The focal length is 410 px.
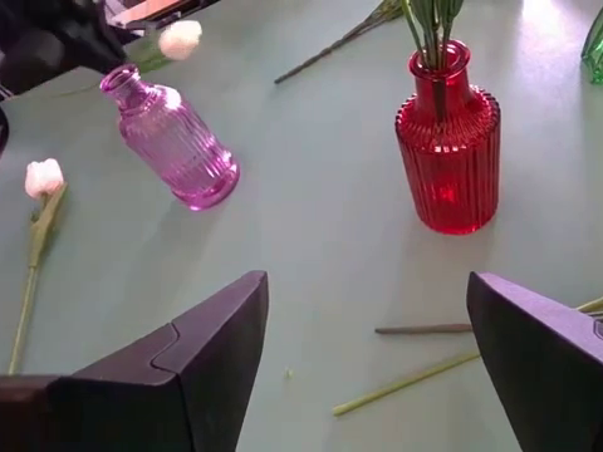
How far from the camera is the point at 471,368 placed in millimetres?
230

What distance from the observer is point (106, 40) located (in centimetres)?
44.7

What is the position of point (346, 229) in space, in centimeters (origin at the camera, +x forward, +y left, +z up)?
(31.8, -3.6, -0.2)

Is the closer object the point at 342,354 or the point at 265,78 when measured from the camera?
the point at 342,354

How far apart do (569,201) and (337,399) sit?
20.4cm

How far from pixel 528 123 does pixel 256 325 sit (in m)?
0.303

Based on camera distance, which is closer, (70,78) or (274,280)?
(274,280)

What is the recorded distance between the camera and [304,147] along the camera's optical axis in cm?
38.6

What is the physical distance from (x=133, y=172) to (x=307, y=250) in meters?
0.249

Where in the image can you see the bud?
(179, 37)

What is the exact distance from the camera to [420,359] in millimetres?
245

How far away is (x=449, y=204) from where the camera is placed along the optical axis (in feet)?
0.827

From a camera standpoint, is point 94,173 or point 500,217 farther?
point 94,173

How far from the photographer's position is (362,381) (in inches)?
9.93

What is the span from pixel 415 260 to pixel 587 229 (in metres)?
0.113

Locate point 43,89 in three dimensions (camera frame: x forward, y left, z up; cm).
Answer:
(67.2, 40.3, 21.4)

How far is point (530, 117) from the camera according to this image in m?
0.308

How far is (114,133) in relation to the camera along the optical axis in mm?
525
